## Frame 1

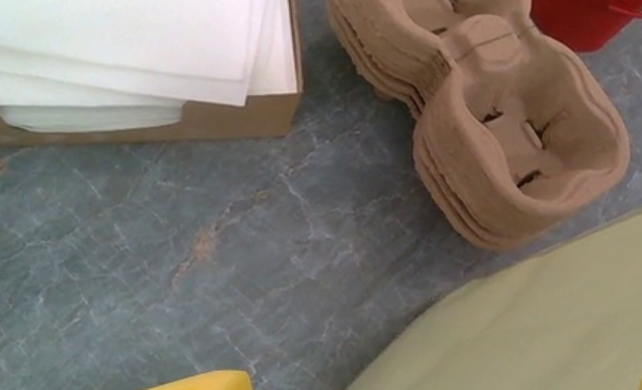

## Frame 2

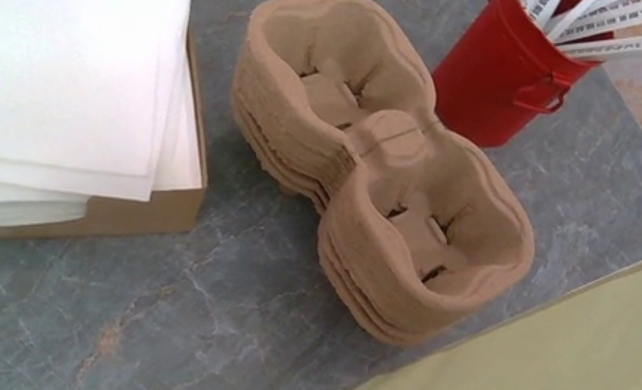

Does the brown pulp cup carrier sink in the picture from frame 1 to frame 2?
yes
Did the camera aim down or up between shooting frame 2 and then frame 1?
down
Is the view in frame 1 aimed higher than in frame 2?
no
